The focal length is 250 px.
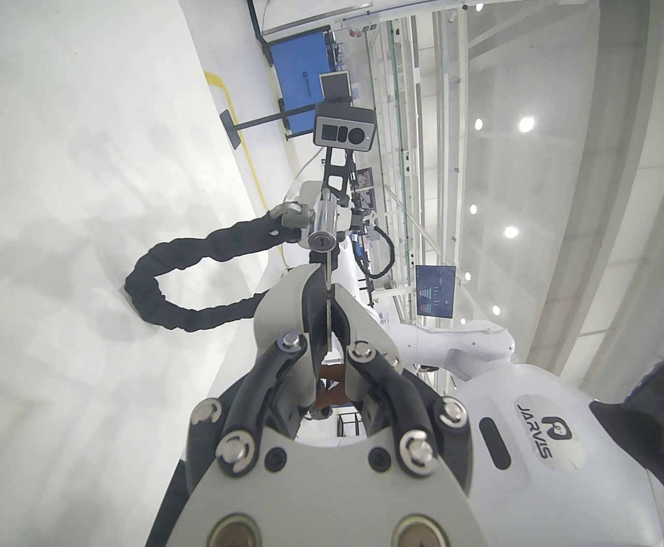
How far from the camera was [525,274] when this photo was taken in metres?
3.83

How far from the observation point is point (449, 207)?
4629 mm

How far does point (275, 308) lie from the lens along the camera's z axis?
0.11 meters

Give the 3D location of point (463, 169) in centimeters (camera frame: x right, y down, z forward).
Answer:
(234.6, -196.8, 418.8)

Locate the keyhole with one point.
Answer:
(322, 242)

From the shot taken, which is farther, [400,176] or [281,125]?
[400,176]

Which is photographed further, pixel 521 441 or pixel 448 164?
pixel 448 164

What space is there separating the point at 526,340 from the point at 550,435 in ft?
16.19

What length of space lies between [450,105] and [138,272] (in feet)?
16.75

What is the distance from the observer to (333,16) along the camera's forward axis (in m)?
3.20

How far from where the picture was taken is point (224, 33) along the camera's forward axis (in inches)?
94.03

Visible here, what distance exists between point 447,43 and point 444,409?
5273 mm

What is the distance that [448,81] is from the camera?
3.69 m

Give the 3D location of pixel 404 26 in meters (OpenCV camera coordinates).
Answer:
(1.253, -4.175, 3.745)

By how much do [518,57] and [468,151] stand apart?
1437 mm

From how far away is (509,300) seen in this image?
13.899 ft

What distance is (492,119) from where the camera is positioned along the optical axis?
3.73 m

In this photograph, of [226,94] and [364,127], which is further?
[226,94]
